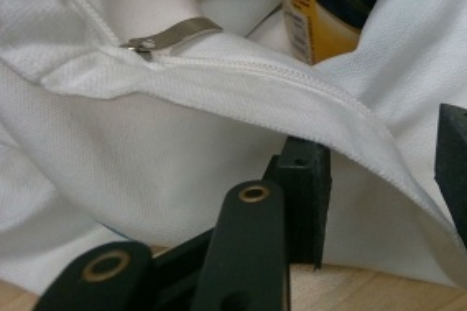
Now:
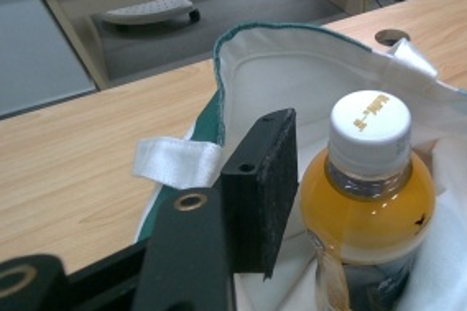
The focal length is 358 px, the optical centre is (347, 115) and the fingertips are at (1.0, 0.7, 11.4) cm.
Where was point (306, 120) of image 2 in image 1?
out of view
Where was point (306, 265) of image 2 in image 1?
[275, 8]
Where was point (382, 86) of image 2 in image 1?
out of view
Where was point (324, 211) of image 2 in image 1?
out of view
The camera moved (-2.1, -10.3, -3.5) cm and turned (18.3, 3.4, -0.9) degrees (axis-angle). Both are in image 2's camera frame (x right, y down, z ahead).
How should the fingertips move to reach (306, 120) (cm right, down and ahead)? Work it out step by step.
Same point in image 1: out of view, so can't triangulate
Depth by eye ≈ 22.9 cm
Right of the camera = (x - centre x) · depth / focal length = (306 - 347) · 22.9 / 358 = -2.6 cm
Down from the camera = (y - centre y) · depth / focal length = (120 - 115) · 22.9 / 358 = 0.3 cm
From the fingertips = (right, down, depth) - fingertips = (-2.6, 0.3, 22.9) - (1.0, 0.7, 11.4) = (-3.6, -0.4, 11.5) cm
If I closed now, would that point be between the fingertips? no
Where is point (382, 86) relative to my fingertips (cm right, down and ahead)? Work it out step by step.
Same point in image 1: out of view, so can't triangulate
Depth by eye ≈ 20.4 cm
Right of the camera = (x - centre x) · depth / focal length = (382 - 347) · 20.4 / 358 = 2.0 cm
Down from the camera = (y - centre y) · depth / focal length = (86 - 115) · 20.4 / 358 = -1.7 cm
From the fingertips = (right, down, depth) - fingertips = (2.0, -1.7, 20.4) - (1.0, 0.7, 11.4) = (1.0, -2.4, 9.0) cm
If I closed now, would that point be between the fingertips? no
